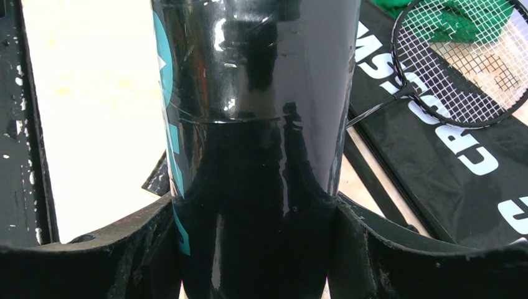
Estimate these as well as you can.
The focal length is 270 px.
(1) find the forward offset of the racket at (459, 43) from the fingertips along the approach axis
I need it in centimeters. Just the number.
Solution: 27.7
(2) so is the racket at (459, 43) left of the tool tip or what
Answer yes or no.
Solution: no
